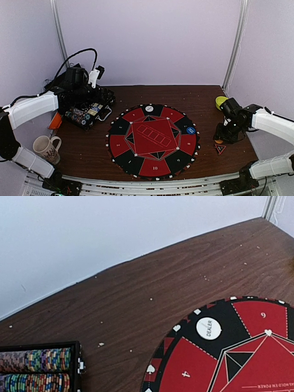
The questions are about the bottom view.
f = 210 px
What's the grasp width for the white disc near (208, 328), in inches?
1.9 inches
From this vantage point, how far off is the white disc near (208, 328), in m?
0.385 meters
